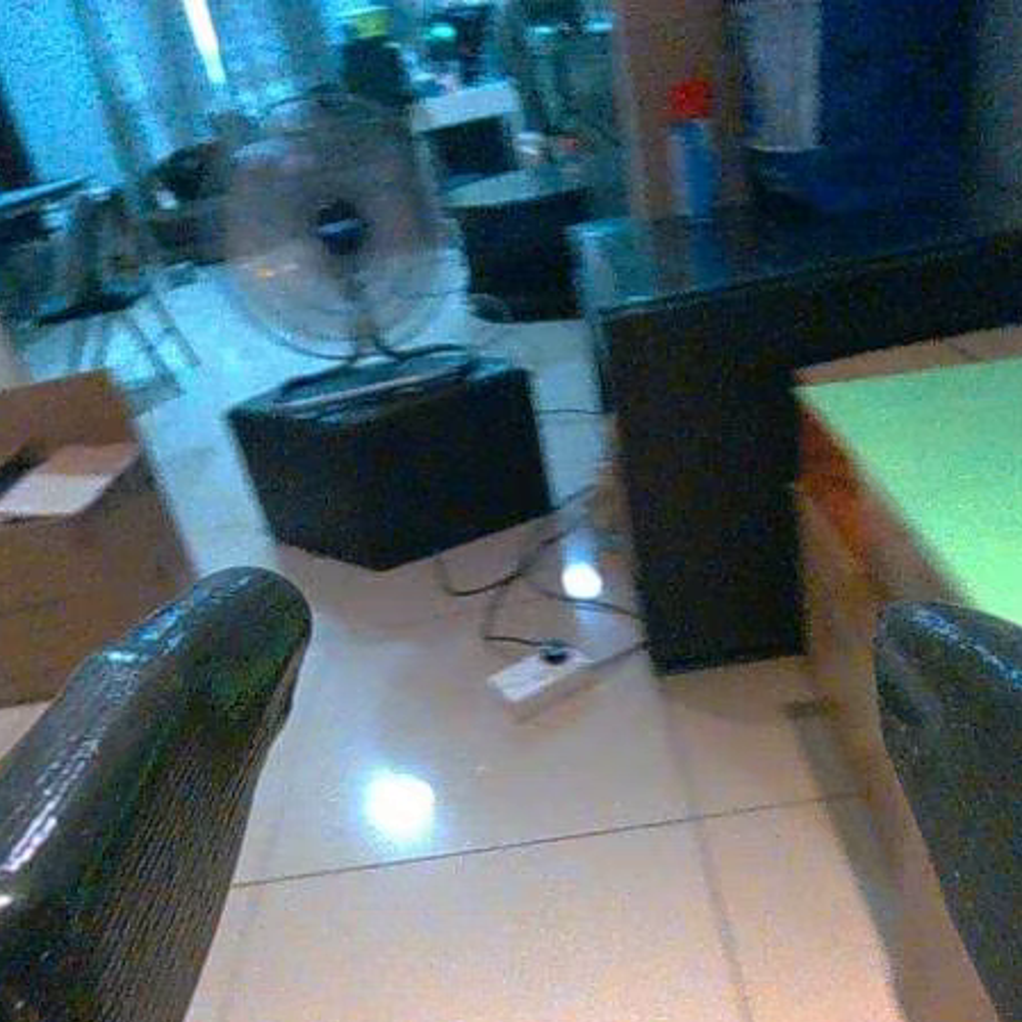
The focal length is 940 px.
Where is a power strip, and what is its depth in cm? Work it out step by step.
Position in the image: (551, 672)
Edge pixels: (502, 700), (584, 656)
Size in pixels = √((584 − 502)² + (700 − 656)²) = 93 px
Actual size ≈ 12.8 cm
Distance from the camera = focal length × actual size ÷ size in pixels = 940 × 12.8 ÷ 93 = 129.4 cm
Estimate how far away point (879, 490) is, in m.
0.58
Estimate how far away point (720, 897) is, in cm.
97.8
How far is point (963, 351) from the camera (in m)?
0.98
